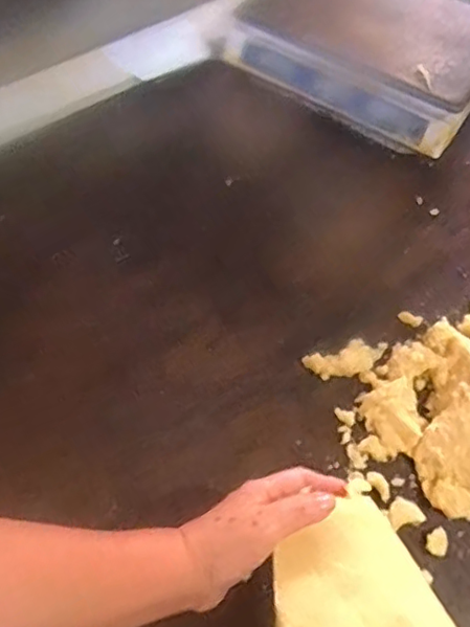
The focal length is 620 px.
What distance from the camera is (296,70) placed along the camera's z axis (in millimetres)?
855

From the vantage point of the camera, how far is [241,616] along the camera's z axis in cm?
53.3

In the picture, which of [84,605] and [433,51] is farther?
[433,51]

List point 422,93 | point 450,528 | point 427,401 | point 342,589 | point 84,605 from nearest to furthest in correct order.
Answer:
point 84,605 < point 342,589 < point 450,528 < point 427,401 < point 422,93

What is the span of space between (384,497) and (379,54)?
21.50 inches

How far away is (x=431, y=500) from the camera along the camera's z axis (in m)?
0.604

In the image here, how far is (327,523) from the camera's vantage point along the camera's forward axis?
0.471 meters

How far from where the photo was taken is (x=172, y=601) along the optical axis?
433 millimetres

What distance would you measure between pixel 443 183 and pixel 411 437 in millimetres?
380

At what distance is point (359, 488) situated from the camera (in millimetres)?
513

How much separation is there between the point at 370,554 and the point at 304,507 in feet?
0.211

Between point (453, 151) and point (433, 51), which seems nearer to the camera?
point (433, 51)

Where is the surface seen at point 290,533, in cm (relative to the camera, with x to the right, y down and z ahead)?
(3.9, 15.3, 45.3)

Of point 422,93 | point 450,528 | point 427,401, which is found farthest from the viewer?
point 422,93

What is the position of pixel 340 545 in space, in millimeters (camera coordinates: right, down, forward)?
(76, 166, 465)

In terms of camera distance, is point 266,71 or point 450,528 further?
point 266,71

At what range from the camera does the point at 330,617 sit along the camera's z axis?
0.434 m

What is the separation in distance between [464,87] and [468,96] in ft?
0.047

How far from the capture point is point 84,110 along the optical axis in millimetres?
883

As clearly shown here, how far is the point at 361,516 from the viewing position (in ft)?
1.610

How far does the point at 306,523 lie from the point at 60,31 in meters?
0.838

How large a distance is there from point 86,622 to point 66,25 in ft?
2.791

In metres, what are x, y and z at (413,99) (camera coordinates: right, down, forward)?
(0.229, -0.274, 0.774)
